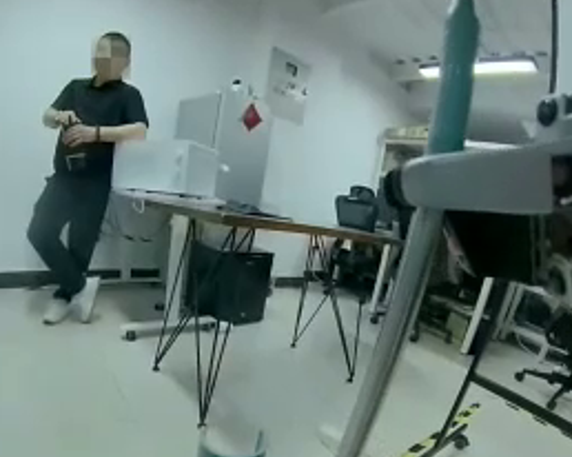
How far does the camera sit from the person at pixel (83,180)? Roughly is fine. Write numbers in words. one hundred fifty-nine centimetres
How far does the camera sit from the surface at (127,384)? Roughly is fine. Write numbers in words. one hundred fourteen centimetres
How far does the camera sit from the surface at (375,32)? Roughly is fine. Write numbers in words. three hundred seventy-one centimetres
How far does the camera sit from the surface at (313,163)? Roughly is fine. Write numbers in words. three hundred forty-six centimetres
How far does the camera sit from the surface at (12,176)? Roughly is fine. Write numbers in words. one hundred eighty-nine centimetres
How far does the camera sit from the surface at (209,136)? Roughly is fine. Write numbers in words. two hundred thirty-one centimetres
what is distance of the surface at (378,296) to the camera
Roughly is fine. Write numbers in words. two hundred ninety-nine centimetres
